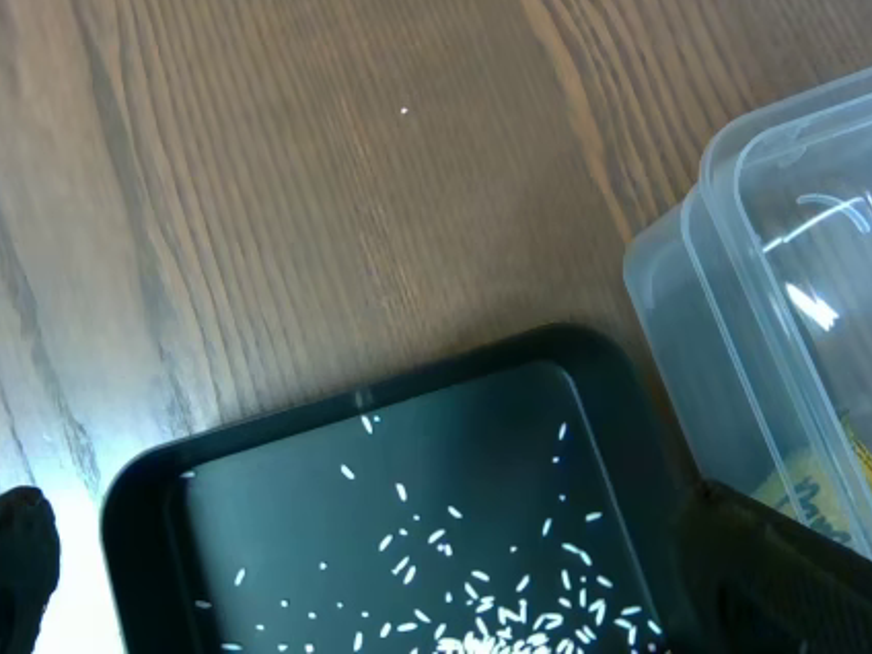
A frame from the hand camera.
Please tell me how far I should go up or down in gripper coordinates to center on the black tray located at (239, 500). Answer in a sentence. You'd move 11.5 cm down.
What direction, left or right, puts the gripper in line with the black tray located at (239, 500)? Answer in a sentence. I'm going with left.
